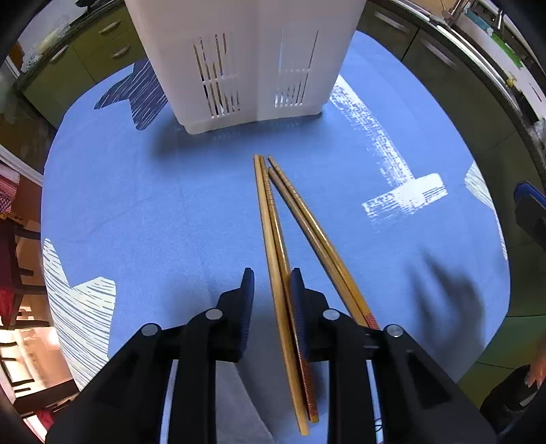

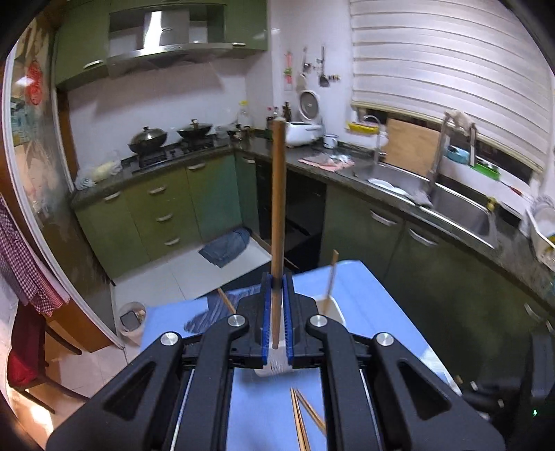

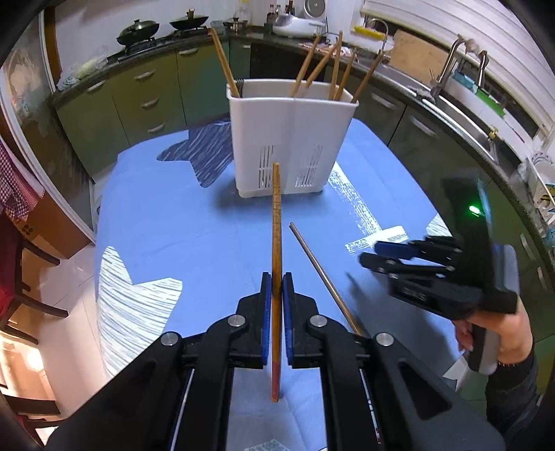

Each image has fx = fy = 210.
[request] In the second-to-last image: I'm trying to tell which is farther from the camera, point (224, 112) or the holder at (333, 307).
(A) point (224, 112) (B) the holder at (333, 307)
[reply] (A)
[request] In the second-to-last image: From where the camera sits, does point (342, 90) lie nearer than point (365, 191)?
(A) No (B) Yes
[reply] (A)
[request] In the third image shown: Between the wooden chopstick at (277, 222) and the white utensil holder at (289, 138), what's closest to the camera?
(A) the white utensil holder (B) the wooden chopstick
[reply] (B)
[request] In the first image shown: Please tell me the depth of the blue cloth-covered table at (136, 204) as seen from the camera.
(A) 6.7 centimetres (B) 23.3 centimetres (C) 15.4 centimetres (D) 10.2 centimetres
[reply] (C)
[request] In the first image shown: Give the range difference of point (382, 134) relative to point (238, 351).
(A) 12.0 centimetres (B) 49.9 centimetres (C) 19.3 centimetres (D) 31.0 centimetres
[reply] (A)
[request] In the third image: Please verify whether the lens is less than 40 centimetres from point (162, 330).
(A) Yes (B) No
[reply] (A)
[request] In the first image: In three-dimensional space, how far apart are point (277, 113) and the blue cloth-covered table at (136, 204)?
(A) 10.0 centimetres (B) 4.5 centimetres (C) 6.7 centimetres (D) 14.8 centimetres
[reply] (D)
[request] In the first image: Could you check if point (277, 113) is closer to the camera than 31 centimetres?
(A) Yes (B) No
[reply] (A)
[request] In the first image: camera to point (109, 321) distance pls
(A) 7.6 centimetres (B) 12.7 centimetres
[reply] (B)
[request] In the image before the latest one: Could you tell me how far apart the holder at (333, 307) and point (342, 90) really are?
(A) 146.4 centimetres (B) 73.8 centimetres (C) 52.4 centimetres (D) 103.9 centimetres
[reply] (A)
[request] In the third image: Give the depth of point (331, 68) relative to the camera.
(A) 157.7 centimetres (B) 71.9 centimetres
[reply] (B)
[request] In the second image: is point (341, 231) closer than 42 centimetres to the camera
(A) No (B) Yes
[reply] (A)
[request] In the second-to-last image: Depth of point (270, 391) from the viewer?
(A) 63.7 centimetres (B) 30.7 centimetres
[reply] (B)
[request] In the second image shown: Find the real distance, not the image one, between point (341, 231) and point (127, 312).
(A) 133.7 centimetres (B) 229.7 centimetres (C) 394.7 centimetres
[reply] (A)
